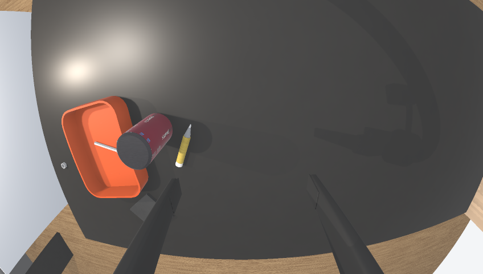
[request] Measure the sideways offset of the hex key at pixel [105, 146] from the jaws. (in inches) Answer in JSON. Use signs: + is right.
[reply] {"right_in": -12.4}
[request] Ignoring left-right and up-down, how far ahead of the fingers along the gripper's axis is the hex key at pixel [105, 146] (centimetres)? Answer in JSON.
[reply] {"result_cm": 25.0}
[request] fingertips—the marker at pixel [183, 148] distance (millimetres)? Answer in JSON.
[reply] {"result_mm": 281}
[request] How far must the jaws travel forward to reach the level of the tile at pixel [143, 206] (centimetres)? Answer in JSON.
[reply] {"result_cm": 25.0}
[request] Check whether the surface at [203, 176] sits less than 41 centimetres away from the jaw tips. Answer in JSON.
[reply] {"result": true}
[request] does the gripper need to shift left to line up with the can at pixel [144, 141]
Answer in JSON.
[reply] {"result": true}
